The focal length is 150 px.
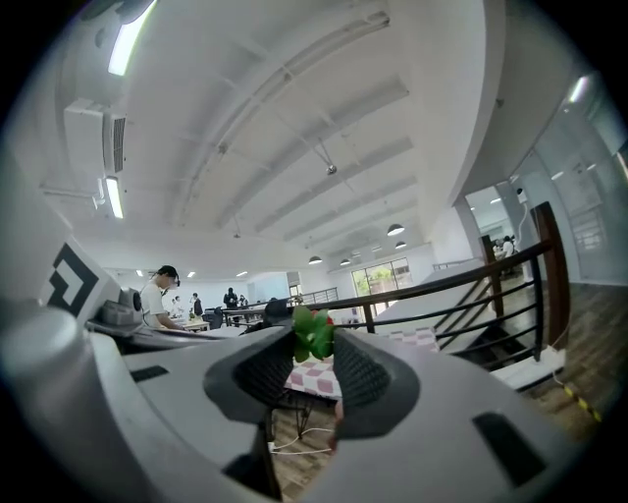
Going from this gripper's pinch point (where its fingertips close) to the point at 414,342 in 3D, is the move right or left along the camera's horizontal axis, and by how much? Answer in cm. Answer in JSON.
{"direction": "right", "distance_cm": 56.4}

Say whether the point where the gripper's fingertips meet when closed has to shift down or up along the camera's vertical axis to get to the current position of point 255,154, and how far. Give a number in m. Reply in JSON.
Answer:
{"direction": "up", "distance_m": 1.838}

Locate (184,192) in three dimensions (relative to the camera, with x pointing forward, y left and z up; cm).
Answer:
(223.9, 257.6, 119.1)

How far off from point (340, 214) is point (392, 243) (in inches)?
99.26

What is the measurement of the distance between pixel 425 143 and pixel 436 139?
1.748ft

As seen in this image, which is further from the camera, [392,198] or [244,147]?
[392,198]

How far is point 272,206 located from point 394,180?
3714 millimetres

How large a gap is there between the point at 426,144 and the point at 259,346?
3686mm

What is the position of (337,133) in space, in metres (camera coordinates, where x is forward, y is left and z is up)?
(2.212, -0.381, 2.129)

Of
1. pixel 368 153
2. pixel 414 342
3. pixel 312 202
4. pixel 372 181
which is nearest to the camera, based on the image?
pixel 414 342

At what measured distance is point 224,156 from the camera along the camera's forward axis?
1869mm

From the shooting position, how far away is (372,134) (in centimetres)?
240.9

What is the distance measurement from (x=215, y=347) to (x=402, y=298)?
3.877 ft

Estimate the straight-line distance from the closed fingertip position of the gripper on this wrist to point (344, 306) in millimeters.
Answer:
1214

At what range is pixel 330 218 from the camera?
5160 millimetres

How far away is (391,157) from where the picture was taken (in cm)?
288.8

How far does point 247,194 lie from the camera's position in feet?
10.40

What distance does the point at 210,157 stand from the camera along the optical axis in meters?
1.80

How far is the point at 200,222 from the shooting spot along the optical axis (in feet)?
11.71

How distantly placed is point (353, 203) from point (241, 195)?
341.0 cm

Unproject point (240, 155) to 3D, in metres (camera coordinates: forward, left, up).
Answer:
(2.173, 1.315, 1.702)

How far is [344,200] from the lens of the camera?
4.54 metres

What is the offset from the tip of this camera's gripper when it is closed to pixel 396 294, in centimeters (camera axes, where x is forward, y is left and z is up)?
(89.0, -60.8, -25.6)

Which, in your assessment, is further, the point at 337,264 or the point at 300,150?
the point at 337,264

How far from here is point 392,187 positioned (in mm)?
4087

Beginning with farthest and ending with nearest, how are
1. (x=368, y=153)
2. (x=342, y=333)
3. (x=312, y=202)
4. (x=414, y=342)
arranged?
(x=312, y=202) → (x=368, y=153) → (x=414, y=342) → (x=342, y=333)

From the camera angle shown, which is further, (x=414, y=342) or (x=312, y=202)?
(x=312, y=202)
